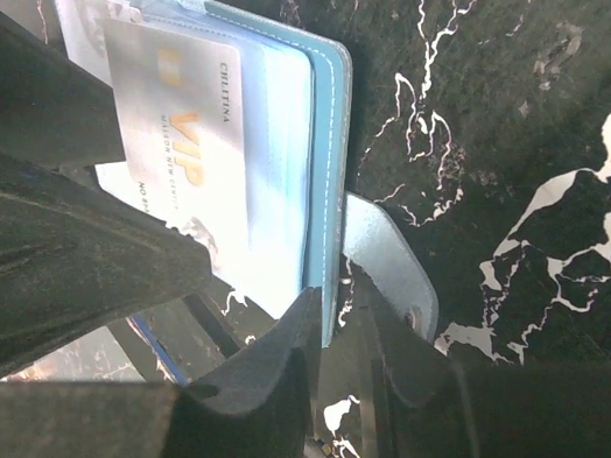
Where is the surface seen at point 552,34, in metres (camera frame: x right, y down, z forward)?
(0.046, -0.037, 0.091)

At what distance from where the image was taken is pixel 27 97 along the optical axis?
6.74 inches

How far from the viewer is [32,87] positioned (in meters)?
0.170

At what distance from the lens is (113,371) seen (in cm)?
41.3

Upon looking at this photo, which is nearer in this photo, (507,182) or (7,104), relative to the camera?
(507,182)

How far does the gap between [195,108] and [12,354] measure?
0.273 feet

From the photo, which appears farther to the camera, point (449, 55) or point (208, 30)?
point (208, 30)

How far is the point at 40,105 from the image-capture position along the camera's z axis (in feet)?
0.570

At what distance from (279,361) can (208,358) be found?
202mm

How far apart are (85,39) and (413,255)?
0.504 ft

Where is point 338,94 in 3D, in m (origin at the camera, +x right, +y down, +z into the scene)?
(0.009, -0.034, 0.127)

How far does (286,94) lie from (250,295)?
7.9cm

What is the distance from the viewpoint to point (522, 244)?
11.2 cm

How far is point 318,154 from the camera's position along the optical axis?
5.29 inches

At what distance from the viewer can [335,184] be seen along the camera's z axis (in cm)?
13.8

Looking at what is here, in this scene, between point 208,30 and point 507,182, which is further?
point 208,30

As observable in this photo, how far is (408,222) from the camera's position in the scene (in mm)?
134

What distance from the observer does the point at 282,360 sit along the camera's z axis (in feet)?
0.293

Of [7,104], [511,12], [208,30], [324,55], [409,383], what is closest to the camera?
[409,383]

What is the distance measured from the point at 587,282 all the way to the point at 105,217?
4.09 inches

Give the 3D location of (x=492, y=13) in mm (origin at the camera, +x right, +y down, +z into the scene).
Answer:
(37, -43, 98)

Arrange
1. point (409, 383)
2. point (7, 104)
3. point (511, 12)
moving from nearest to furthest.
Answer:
1. point (409, 383)
2. point (511, 12)
3. point (7, 104)

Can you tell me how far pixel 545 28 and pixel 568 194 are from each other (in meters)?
0.033
